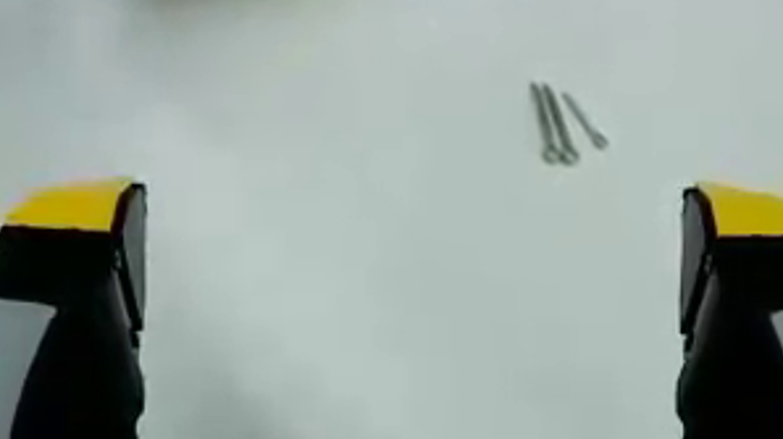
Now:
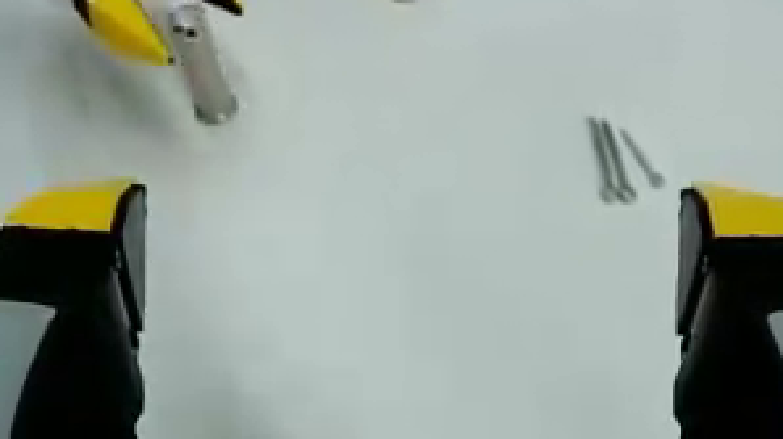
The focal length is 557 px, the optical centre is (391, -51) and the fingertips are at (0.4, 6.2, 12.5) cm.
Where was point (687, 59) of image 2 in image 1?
[636, 26]
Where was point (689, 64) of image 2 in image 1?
[638, 31]
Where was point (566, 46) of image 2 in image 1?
[513, 18]
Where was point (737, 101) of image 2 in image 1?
[687, 65]
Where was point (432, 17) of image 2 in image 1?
out of view
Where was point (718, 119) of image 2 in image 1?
[668, 83]
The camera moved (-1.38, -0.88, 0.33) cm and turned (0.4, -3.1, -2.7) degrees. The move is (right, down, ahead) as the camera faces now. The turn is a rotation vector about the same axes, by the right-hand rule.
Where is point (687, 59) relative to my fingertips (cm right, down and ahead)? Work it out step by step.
Match in image 1: (636, 26)
Lens distortion: too large to triangulate
Estimated depth ≈ 29.7 cm
Right of the camera ≈ 17.8 cm
Down from the camera ≈ 6.6 cm
Offset = (right, down, depth) - fingertips = (17.8, 6.6, 29.7) - (0.4, 6.2, 12.5) = (17.4, 0.4, 17.2) cm
Would the fingertips close on that exact spot? no
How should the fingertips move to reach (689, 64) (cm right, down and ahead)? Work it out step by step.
Match in image 1: (638, 31)
Lens distortion: too large to triangulate
Estimated depth ≈ 29.4 cm
Right of the camera ≈ 17.8 cm
Down from the camera ≈ 6.9 cm
Offset = (right, down, depth) - fingertips = (17.8, 6.9, 29.4) - (0.4, 6.2, 12.5) = (17.4, 0.7, 16.9) cm
Would the fingertips close on that exact spot? no
